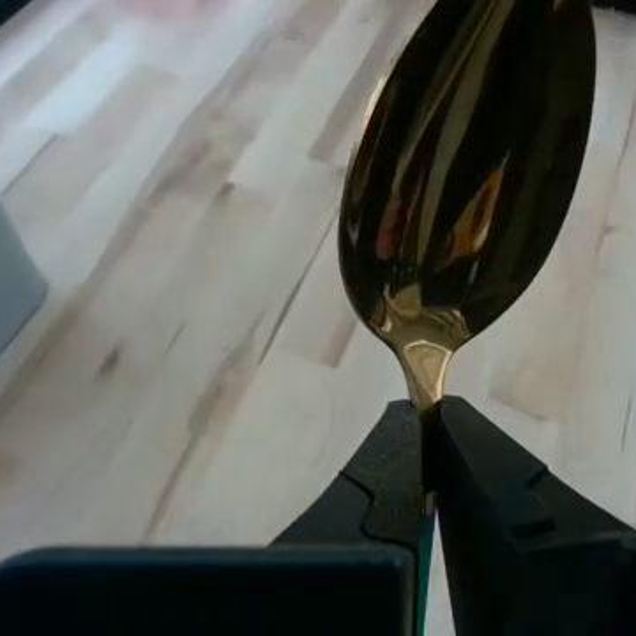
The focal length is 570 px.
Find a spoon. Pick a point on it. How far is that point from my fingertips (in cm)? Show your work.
Where the fingertips would meet: at (418, 423), depth ≈ 11.0 cm
Spoon: at (463, 170), depth ≈ 10.4 cm
Ahead = object depth - fingertip depth = 10.4 - 11.0 = -0.6 cm
Right of the fingertips ≈ 0.8 cm
Down from the fingertips ≈ -4.7 cm
Total distance = √(ahead² + right² + down²) = √((-0.6)² + 0.8² + (-4.7)²) = 4.8 cm
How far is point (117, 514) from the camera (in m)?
0.293
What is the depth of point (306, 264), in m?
0.377
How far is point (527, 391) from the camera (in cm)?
33.3
